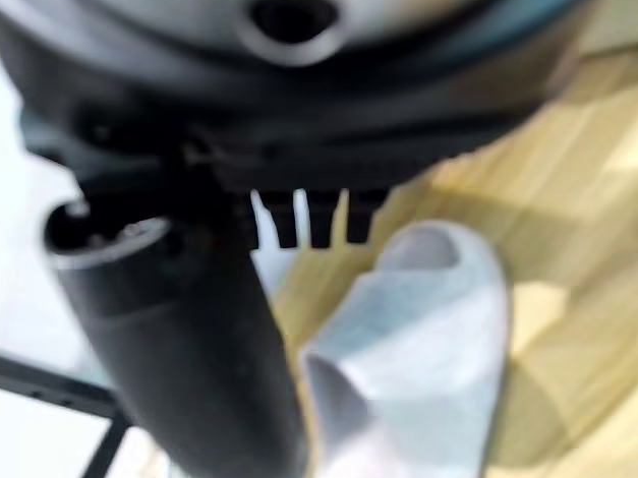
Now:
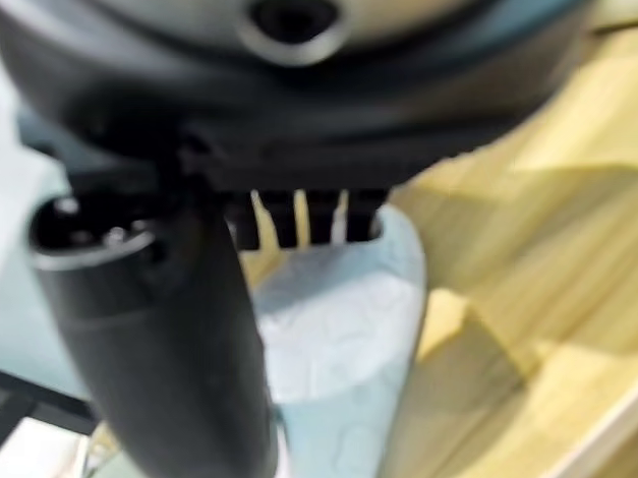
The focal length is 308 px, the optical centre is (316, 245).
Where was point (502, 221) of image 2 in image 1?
[594, 242]
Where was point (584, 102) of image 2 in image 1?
out of view
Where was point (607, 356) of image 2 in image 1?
out of view
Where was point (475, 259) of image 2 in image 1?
[569, 280]
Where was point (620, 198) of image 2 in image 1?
out of view
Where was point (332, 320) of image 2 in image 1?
[435, 345]
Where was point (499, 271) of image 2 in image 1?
[596, 293]
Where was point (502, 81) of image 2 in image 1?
on the gripper
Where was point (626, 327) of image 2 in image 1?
out of view
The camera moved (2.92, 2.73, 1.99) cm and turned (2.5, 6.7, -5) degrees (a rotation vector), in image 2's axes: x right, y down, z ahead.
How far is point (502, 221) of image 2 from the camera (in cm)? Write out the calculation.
In image 1: (594, 242)
Lens distortion: small
Without the rotation = (594, 242) rotated by (-2.5, -6.7, 5) degrees = (534, 276)
Disparity in y = 276 - 221 = 55 px
Pixels from centre = 276 - 245 = 31 px
Depth = (focal length × move down - pixels from centre × move ahead) / disparity = (308 × 2.73 - 31 × 1.99) / 55 = (840.84 - 61.69) / 55 = 779.15 / 55 = 14.2 cm
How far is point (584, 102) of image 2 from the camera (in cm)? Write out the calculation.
In image 1: out of view, so can't triangulate
Depth by eye ≈ 12.9 cm
